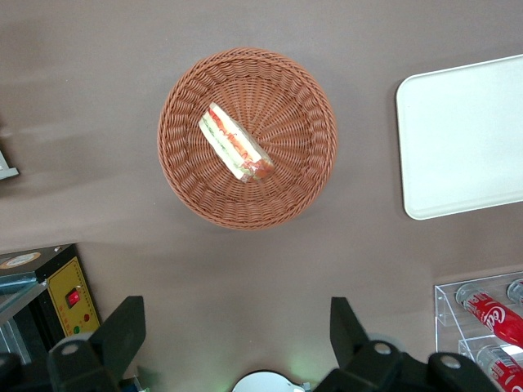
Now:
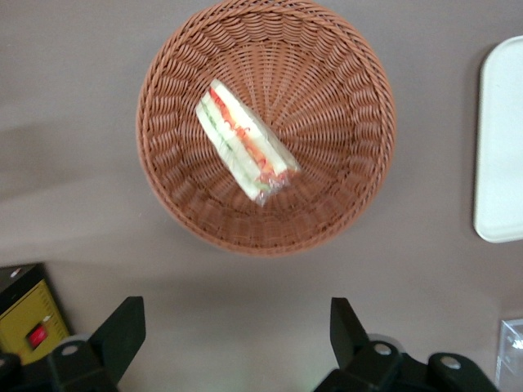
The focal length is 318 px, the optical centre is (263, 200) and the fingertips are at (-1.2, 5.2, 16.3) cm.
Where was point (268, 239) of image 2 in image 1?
[251, 217]
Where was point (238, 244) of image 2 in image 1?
[229, 221]
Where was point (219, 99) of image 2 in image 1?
[215, 115]
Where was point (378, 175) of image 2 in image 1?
[327, 168]
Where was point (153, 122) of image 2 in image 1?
[169, 132]
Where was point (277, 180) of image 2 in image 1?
[255, 166]
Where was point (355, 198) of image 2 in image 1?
[313, 184]
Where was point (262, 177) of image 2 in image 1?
[245, 164]
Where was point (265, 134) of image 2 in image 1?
[247, 137]
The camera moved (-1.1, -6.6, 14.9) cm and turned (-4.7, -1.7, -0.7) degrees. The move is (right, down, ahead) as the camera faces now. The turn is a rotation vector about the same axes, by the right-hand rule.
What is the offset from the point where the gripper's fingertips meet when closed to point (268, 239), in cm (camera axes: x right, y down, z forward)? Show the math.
Same point in image 1: (251, 217)
Lens distortion: small
Corrected for the turn = (251, 217) rotated by (4.7, 1.7, 0.7) degrees = (260, 191)
Shift in y = 191 − 239 = -48 px
Pixels from centre = 191 − 200 = -9 px
Depth = (focal length × move down − pixels from centre × move ahead) ÷ shift = (318 × (-6.6) − (-9) × 14.9) ÷ (-48) = (-2098.8 − (-134.1)) ÷ (-48) = -1964.7 ÷ (-48) = 40.9 cm
Right of the camera = (x − centre x) × depth ÷ focal length = (268 − 263) × 40.9 ÷ 318 = 0.6 cm
Down from the camera = (y − centre y) × depth ÷ focal length = (239 − 200) × 40.9 ÷ 318 = 5.0 cm
Offset = (right, down, depth) − fingertips = (0.6, 5.0, 40.9) − (-1.2, 5.2, 16.3) = (1.8, -0.2, 24.6) cm
Between the fingers? no
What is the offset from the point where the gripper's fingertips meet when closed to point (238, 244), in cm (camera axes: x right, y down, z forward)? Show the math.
Same point in image 1: (229, 221)
Lens distortion: small
Corrected for the turn = (229, 221) rotated by (4.7, 1.7, 0.7) degrees = (238, 195)
Shift in y = 195 − 244 = -49 px
Pixels from centre = 195 − 200 = -5 px
Depth = (focal length × move down − pixels from centre × move ahead) ÷ shift = (318 × (-6.6) − (-5) × 14.9) ÷ (-49) = (-2098.8 − (-74.5)) ÷ (-49) = -2024.3 ÷ (-49) = 41.3 cm
Right of the camera = (x − centre x) × depth ÷ focal length = (238 − 263) × 41.3 ÷ 318 = -3.2 cm
Down from the camera = (y − centre y) × depth ÷ focal length = (244 − 200) × 41.3 ÷ 318 = 5.7 cm
Offset = (right, down, depth) − fingertips = (-3.2, 5.7, 41.3) − (-1.2, 5.2, 16.3) = (-2.0, 0.5, 25.0) cm
Between the fingers? no
